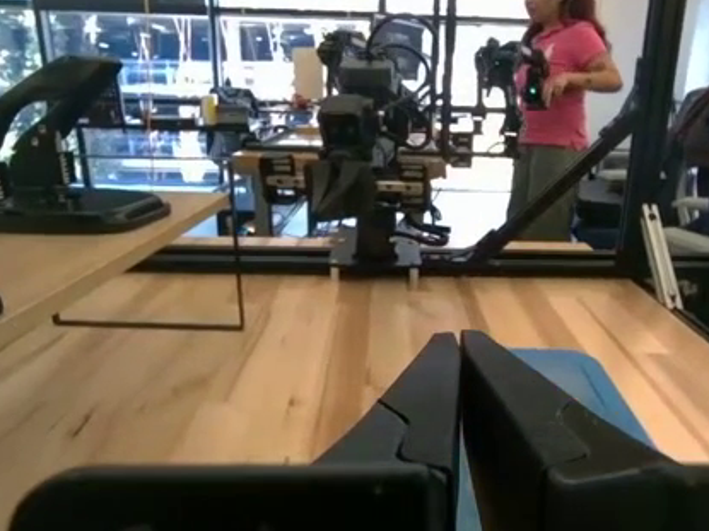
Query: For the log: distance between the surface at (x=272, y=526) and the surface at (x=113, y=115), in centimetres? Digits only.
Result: 440.3
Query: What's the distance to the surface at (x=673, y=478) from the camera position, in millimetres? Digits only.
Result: 34
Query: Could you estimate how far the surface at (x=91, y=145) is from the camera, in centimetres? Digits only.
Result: 407.4
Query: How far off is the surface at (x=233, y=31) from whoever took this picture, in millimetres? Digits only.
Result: 3843
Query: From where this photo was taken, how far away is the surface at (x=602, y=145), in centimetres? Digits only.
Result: 71.8
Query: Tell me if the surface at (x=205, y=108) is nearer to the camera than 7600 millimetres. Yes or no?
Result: yes
